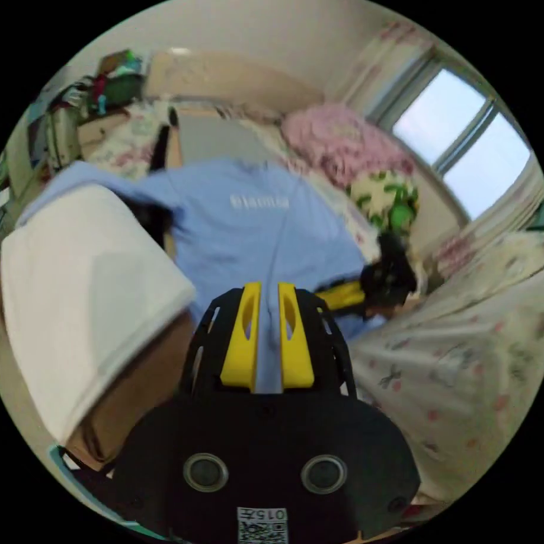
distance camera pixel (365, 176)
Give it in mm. 819 millimeters
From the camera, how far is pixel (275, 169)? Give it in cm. 62.1 centimeters
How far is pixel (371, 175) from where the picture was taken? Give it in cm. 80.9 centimeters
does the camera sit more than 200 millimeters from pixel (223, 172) Yes
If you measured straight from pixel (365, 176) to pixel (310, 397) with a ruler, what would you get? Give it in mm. 1130 millimeters
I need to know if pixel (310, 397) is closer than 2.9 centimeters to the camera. No
